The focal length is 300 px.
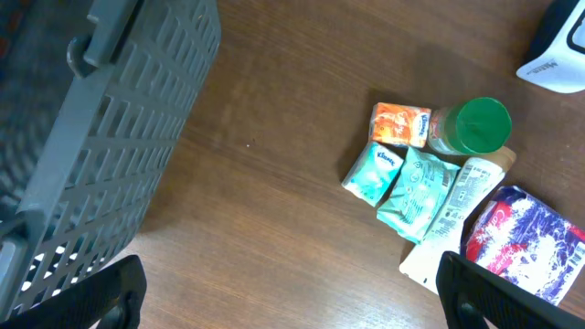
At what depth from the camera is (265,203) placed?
0.422 meters

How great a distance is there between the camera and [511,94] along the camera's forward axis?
0.426m

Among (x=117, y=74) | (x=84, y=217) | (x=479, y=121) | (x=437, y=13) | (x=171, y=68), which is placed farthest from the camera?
(x=437, y=13)

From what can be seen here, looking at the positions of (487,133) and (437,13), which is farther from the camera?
(437,13)

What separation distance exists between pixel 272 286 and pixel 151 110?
298 millimetres

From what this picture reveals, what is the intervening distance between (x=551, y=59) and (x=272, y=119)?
36.8 centimetres

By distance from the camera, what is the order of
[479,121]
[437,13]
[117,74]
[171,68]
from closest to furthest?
[117,74] → [171,68] → [479,121] → [437,13]

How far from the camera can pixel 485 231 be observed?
15.38 inches

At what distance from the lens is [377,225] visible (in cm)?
42.7

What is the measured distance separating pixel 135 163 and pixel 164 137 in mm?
67

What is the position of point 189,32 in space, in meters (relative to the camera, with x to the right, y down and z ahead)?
(-0.092, -0.117, 0.260)

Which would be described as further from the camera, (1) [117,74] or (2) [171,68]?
(2) [171,68]

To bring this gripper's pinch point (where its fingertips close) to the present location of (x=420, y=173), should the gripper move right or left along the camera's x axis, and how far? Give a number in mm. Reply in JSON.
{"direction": "right", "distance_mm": 166}

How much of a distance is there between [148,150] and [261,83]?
0.188 metres

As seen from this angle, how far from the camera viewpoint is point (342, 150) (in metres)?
0.422

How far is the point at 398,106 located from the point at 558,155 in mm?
258

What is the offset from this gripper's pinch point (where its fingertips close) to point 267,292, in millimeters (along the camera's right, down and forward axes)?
(-38, 150, 332)

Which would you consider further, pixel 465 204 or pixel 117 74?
pixel 465 204

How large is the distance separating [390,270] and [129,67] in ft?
1.337

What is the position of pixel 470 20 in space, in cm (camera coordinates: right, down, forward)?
(25.3, -20.8, 42.2)

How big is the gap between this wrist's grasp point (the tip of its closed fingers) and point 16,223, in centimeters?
14.8

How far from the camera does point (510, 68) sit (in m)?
0.425

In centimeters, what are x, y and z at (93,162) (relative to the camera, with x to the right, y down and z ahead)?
(-13.0, -0.2, 19.0)

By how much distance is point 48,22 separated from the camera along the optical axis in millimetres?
371

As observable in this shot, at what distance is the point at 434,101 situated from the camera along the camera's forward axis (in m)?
0.424

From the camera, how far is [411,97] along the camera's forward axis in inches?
16.64

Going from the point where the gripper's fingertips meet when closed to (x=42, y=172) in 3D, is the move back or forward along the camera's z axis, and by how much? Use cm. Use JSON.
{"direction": "forward", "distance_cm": 4.9}
